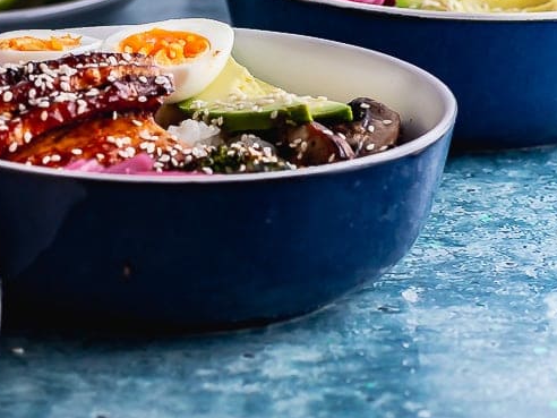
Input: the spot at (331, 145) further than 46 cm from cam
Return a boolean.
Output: True
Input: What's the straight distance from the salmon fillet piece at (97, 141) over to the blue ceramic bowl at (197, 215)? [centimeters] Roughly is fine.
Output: Roughly 5 cm
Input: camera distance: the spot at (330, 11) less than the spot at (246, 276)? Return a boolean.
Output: False
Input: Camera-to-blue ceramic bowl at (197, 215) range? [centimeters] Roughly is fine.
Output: Roughly 80 cm
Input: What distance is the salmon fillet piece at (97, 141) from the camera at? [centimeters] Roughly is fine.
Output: Roughly 83 cm
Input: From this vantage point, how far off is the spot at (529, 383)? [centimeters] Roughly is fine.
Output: Roughly 80 cm
